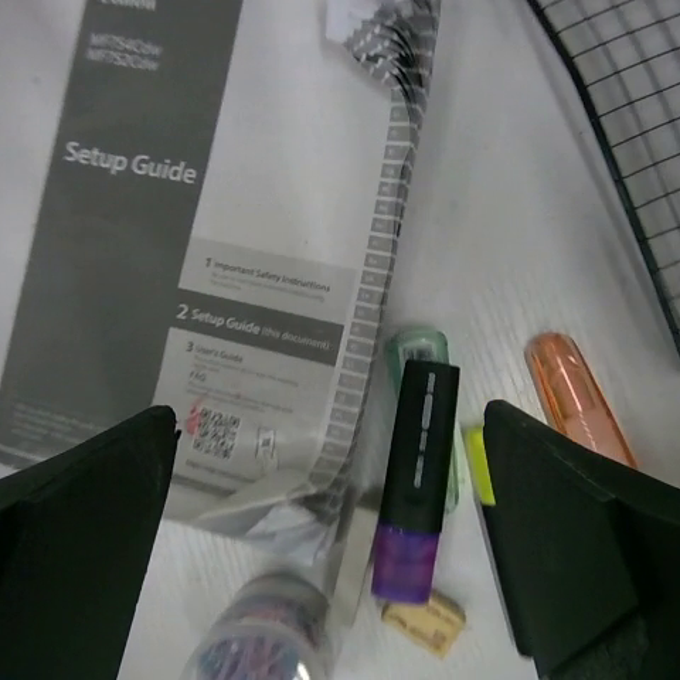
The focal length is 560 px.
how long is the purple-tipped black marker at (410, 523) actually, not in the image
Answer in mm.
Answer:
It's about 104 millimetres long.
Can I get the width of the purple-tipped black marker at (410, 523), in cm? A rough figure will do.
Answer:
Around 3 centimetres across.
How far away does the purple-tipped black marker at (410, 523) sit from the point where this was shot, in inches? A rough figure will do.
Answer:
Looks like 9 inches.
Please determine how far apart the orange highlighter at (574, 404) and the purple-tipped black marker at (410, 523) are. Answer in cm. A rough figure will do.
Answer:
It's about 9 centimetres.
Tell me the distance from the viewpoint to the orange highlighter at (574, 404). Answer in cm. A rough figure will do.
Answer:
25 centimetres from the camera.
